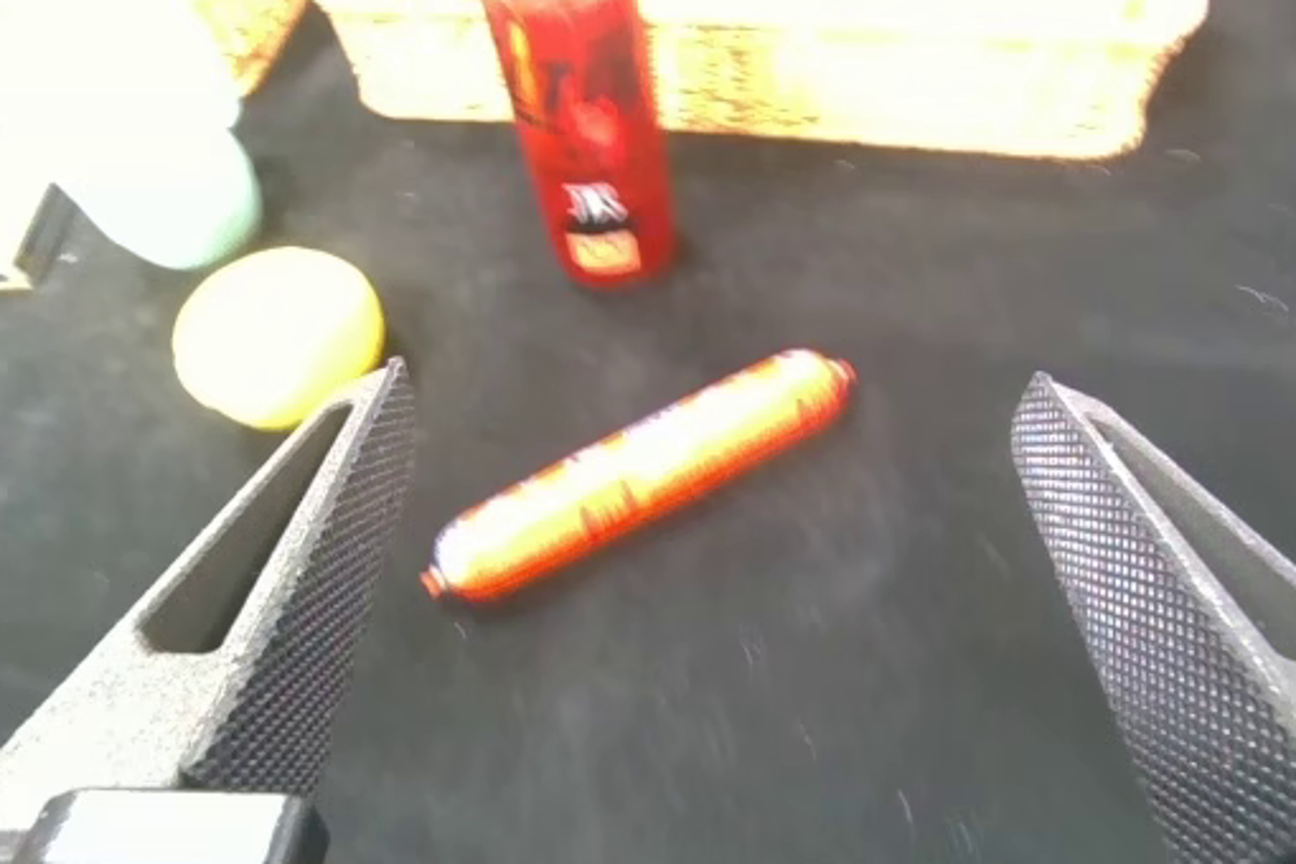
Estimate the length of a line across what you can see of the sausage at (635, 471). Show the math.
Actual span ≈ 3.5 cm
Endpoints: (616, 433), (659, 517)
Span in pixels = √((659 - 616)² + (517 - 433)²) = 94 px
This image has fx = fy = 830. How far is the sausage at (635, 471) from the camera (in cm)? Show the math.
Depth = focal length · actual span / span in pixels = 830 · 3.5 / 94 = 30.9 cm
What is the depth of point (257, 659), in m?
0.080
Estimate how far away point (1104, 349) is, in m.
0.325
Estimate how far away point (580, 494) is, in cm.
29.5
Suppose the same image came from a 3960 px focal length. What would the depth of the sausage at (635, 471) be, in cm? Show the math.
Depth = focal length · actual span / span in pixels = 3960 · 3.5 / 94 = 147.4 cm
